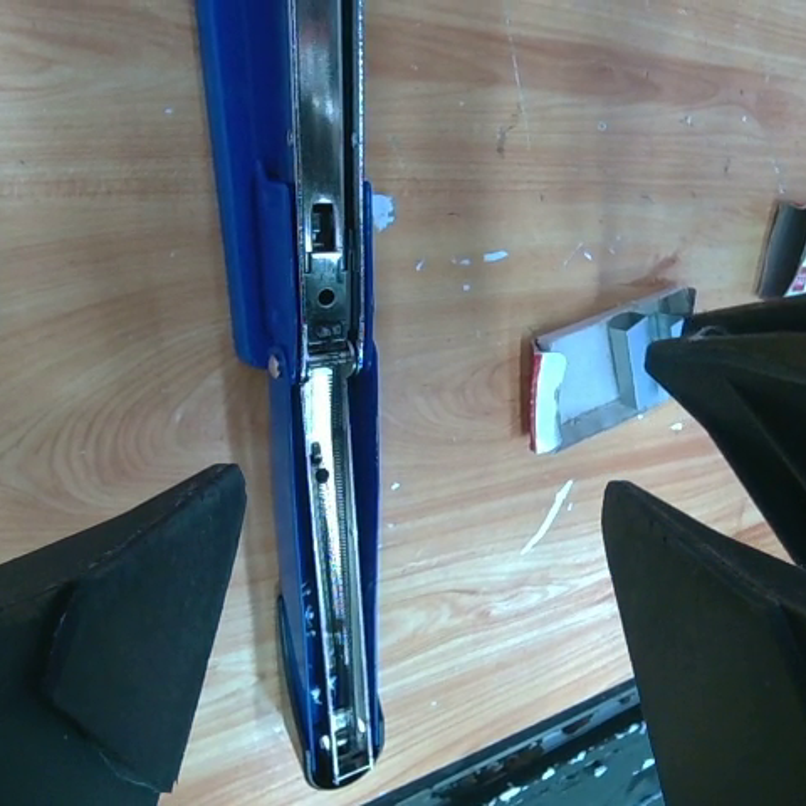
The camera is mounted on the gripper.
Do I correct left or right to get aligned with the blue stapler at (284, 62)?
The blue stapler at (284, 62)? left.
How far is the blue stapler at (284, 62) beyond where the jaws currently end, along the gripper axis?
Still 54 mm.
